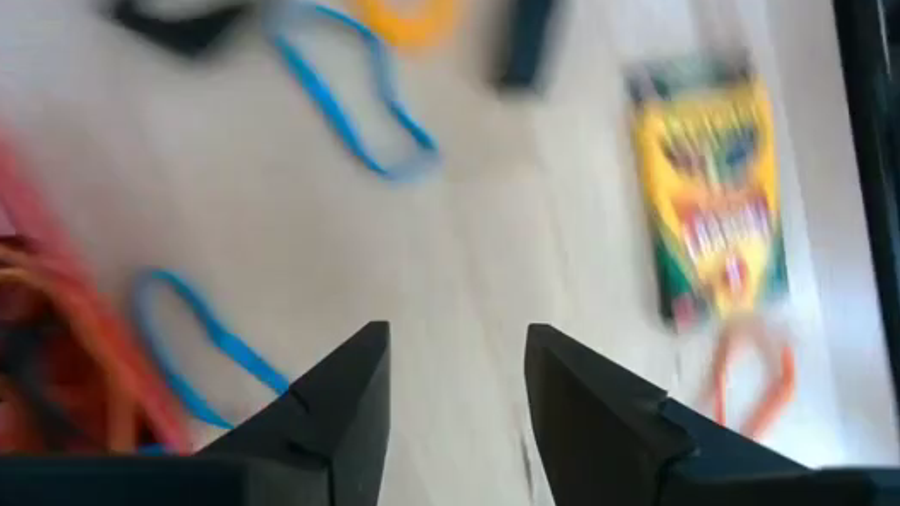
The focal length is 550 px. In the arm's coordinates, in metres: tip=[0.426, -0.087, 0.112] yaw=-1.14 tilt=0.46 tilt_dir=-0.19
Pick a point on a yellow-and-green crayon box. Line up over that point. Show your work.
Yellow-and-green crayon box: pixel (702, 118)
Spot straight below the gripper: (355, 305)
Error right in the picture ~ 0.152 m
Error up in the picture ~ 0.079 m
Picture right, in the arm's axes = (cos(yaw), sin(yaw)) = (cos(-1.14), sin(-1.14)) = (0.418, -0.909)
Picture up, in the arm's axes = (-sin(yaw), cos(yaw)) = (0.909, 0.418)
Move = error right * picture right + error up * picture up = 0.152 * (0.418, -0.909) + 0.079 * (0.909, 0.418) = (0.135, -0.105) m
Goal = tip + move = (0.426, -0.087) + (0.135, -0.105) = (0.561, -0.192) m
Distance to move = sqrt(0.135**2 + (-0.105)**2) = 0.171 m
Lined up before moving (within 0.02 m)? 0.171 >= 0.02, so no
